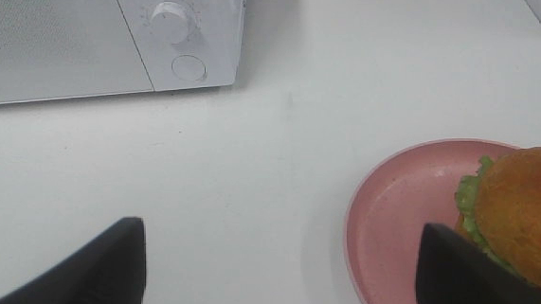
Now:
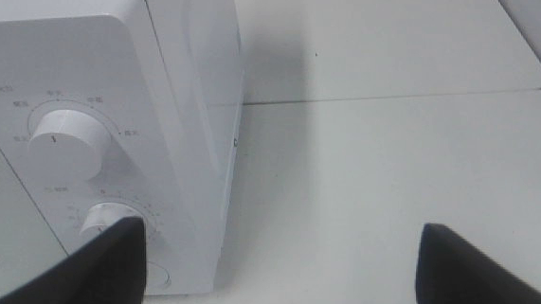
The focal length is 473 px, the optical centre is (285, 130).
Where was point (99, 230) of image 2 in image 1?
[163, 17]
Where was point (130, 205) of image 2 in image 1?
[180, 3]
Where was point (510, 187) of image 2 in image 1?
[448, 23]
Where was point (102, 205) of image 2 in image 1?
[163, 4]
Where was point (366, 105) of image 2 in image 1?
out of view
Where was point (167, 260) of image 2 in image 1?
[203, 56]
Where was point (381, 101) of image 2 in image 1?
out of view
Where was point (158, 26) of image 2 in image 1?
out of view
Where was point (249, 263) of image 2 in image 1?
[259, 76]
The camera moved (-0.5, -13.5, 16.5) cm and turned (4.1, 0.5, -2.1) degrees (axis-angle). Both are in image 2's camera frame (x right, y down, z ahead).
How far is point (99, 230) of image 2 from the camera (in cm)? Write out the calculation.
In image 1: (163, 17)
Lens distortion: small
Corrected for the turn = (163, 17) rotated by (-4.1, -0.5, 2.1) degrees = (164, 48)
Shift in y = 48 - 230 = -182 px
Pixels from centre = 48 - 130 = -82 px
Depth = (focal length * move down - pixels from centre * move ahead) / shift = (473 * (-13.5) - (-82) * 16.5) / (-182) = (-6385.5 - (-1353)) / (-182) = -5032.5 / (-182) = 27.7 cm
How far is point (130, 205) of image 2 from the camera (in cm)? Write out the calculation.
In image 1: (180, 3)
Lens distortion: small
Corrected for the turn = (180, 3) rotated by (-4.1, -0.5, 2.1) degrees = (181, 35)
Shift in y = 35 - 205 = -170 px
Pixels from centre = 35 - 130 = -95 px
Depth = (focal length * move down - pixels from centre * move ahead) / shift = (473 * (-13.5) - (-95) * 16.5) / (-170) = (-6385.5 - (-1567.5)) / (-170) = -4818 / (-170) = 28.3 cm
